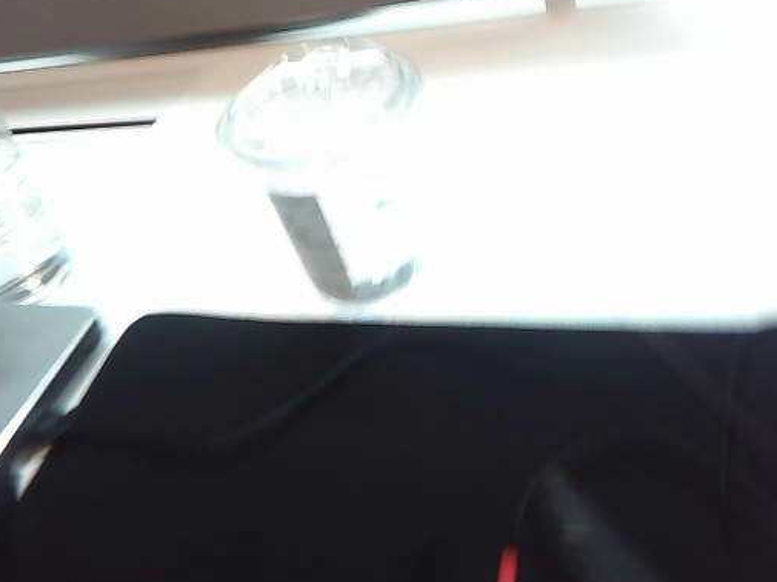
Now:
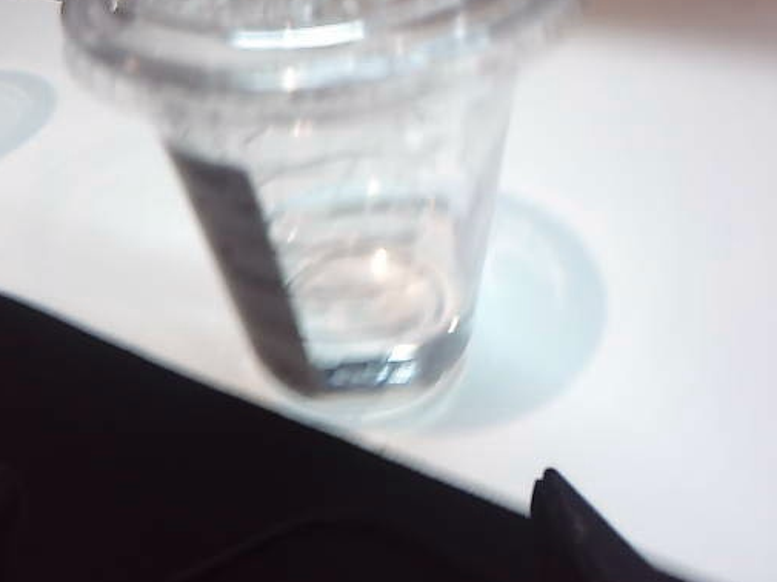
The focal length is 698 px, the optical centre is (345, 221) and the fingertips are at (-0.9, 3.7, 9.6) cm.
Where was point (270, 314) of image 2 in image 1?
[329, 262]
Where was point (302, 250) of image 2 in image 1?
[341, 225]
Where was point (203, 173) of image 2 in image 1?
[291, 201]
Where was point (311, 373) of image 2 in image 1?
[352, 288]
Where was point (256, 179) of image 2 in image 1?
[318, 197]
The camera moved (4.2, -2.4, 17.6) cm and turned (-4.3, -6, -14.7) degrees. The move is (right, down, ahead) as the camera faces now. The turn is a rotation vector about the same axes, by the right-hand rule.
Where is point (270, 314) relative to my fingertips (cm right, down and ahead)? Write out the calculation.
Match in image 1: (329, 262)
Lens distortion: small
Without the rotation = (329, 262) rotated by (4.3, 6, 14.7) degrees = (398, 214)
Parallax in x = 398 − 270 = 128 px
Pixels from centre = 398 − 345 = 53 px
Depth = (focal length × move right − pixels from centre × move ahead) / parallax = (698 × 4.2 − 53 × 17.6) / 128 = (2931.6 − 932.8) / 128 = 1998.8 / 128 = 15.6 cm
Right of the camera = (x − centre x) × depth / focal length = (270 − 345) × 15.6 / 698 = -1.7 cm
Down from the camera = (y − centre y) × depth / focal length = (314 − 221) × 15.6 / 698 = 2.1 cm
Offset = (right, down, depth) − fingertips = (-1.7, 2.1, 15.6) − (-0.9, 3.7, 9.6) = (-0.8, -1.6, 6.0) cm
Between the fingers? no
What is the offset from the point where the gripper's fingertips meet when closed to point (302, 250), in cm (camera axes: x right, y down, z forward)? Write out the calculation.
Match in image 1: (341, 225)
Lens distortion: small
Without the rotation = (341, 225) rotated by (4.3, 6, 14.7) degrees = (419, 181)
Parallax in x = 419 − 302 = 117 px
Pixels from centre = 419 − 345 = 74 px
Depth = (focal length × move right − pixels from centre × move ahead) / parallax = (698 × 4.2 − 74 × 17.6) / 117 = (2931.6 − 1302.4) / 117 = 1629.2 / 117 = 13.9 cm
Right of the camera = (x − centre x) × depth / focal length = (302 − 345) × 13.9 / 698 = -0.9 cm
Down from the camera = (y − centre y) × depth / focal length = (250 − 221) × 13.9 / 698 = 0.6 cm
Offset = (right, down, depth) − fingertips = (-0.9, 0.6, 13.9) − (-0.9, 3.7, 9.6) = (0.0, -3.1, 4.3) cm
Between the fingers? no
